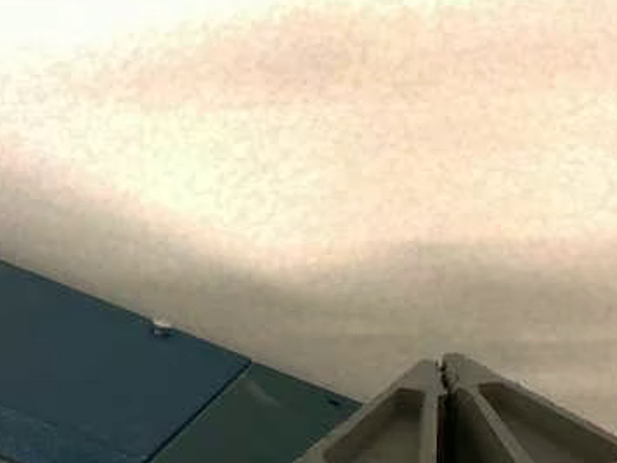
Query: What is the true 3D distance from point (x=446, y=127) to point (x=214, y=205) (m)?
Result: 0.068 metres
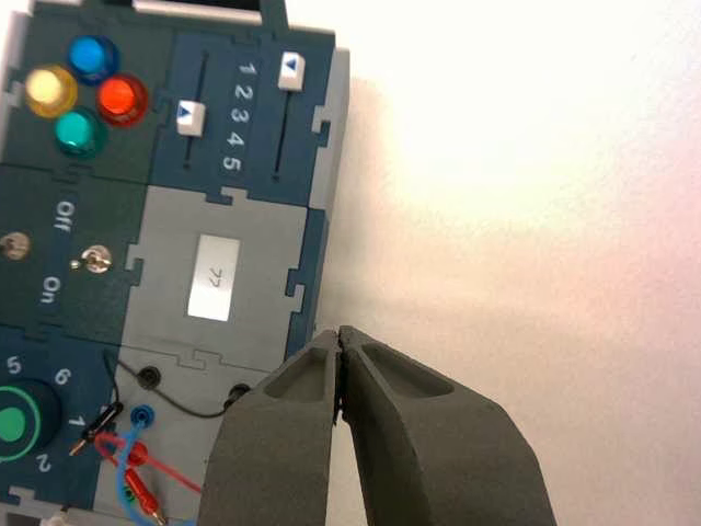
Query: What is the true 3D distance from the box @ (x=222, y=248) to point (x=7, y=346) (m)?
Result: 0.147 metres
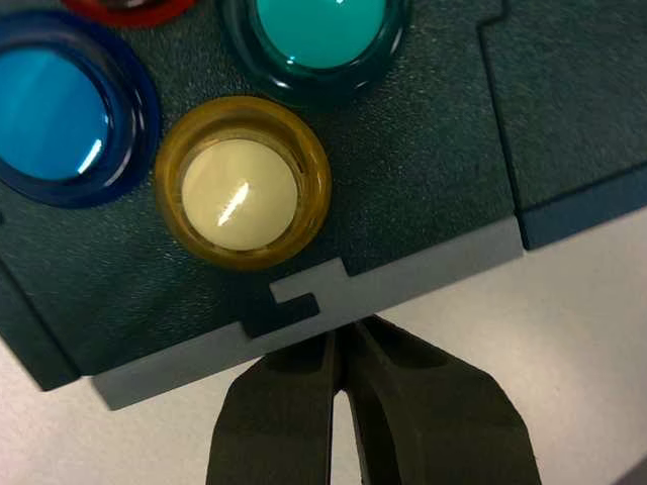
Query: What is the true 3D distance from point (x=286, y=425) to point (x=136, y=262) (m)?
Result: 0.043 metres
